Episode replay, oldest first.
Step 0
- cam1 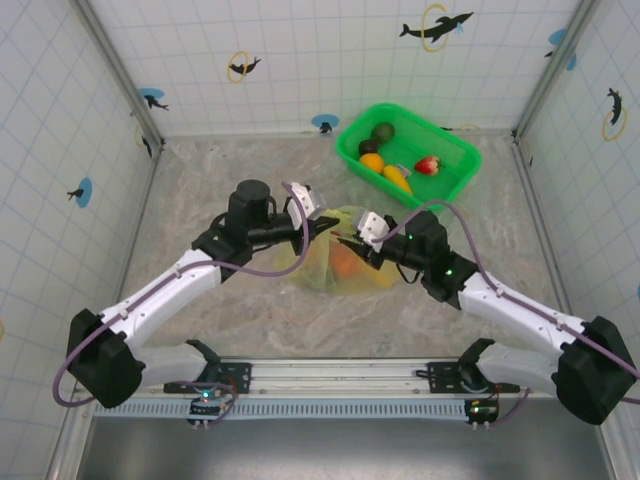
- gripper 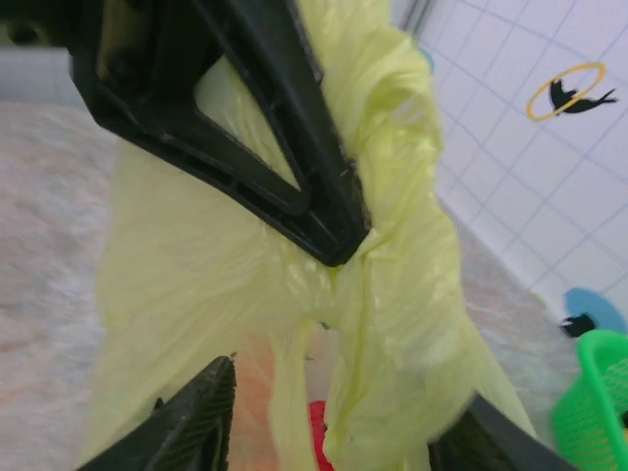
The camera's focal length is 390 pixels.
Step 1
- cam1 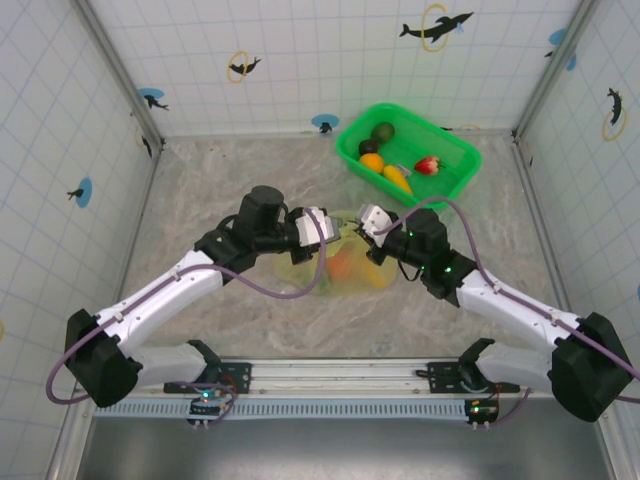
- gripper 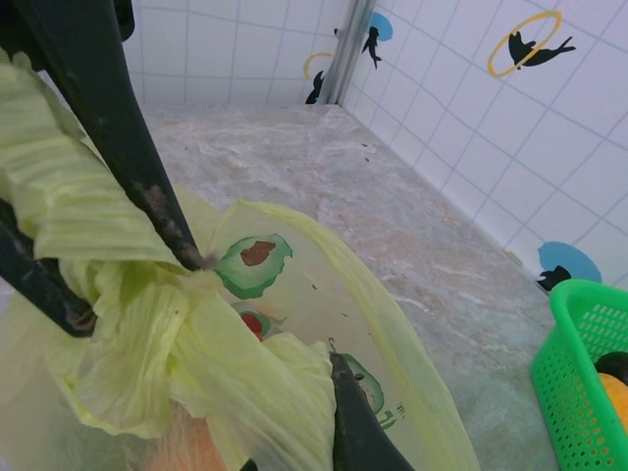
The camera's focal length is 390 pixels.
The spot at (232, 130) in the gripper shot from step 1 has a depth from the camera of 62.0 cm.
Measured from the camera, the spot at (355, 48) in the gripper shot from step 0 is 7.6 cm away.
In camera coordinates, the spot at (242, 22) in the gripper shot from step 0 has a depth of 6.4 cm.
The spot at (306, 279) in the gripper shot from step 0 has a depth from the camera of 9.3 cm.
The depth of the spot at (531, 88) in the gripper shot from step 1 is 52.9 cm.
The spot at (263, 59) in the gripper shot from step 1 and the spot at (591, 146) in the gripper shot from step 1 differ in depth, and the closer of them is the spot at (591, 146) in the gripper shot from step 1.
